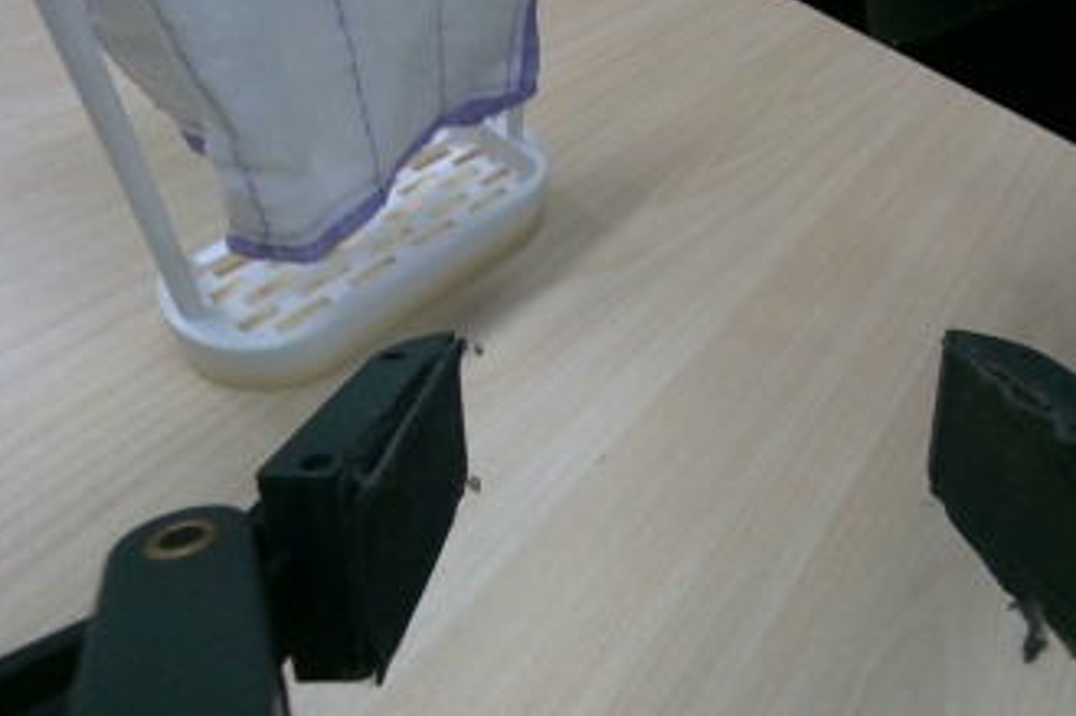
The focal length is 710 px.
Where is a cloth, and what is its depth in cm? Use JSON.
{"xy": [318, 44], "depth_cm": 18.4}
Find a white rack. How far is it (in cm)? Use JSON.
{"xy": [269, 318], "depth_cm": 25.3}
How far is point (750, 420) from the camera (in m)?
0.281
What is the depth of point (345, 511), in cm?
6.1
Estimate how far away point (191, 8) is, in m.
0.152
